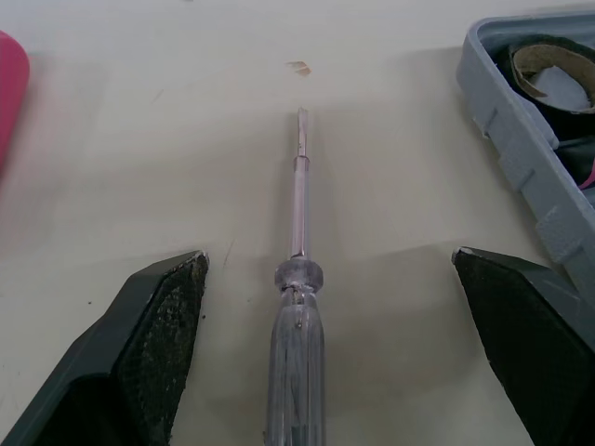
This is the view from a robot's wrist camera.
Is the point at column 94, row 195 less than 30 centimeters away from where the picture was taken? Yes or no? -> yes
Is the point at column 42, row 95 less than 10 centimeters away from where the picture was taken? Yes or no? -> no
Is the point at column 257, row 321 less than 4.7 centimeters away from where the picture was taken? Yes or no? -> no
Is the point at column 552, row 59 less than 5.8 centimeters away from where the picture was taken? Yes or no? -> no
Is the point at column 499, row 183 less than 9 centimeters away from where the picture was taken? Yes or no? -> no
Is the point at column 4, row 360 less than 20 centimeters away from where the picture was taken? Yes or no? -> yes
